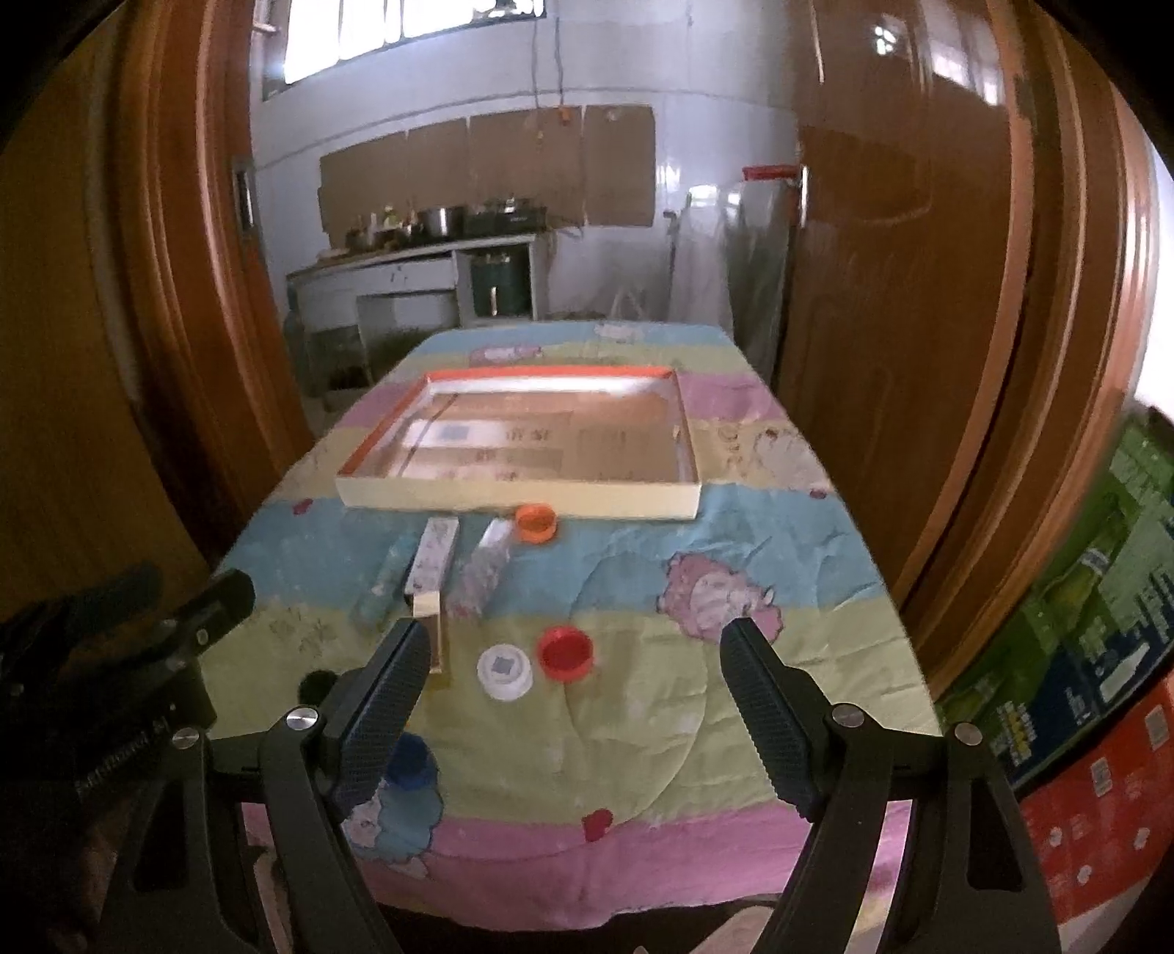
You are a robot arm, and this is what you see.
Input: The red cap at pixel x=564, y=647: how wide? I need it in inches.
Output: 1.2 in.
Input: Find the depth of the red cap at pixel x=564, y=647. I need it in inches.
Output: 9.5 in.
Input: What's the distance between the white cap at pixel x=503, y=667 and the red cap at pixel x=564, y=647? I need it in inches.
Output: 1.4 in.
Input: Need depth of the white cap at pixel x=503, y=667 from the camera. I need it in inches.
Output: 9.1 in.
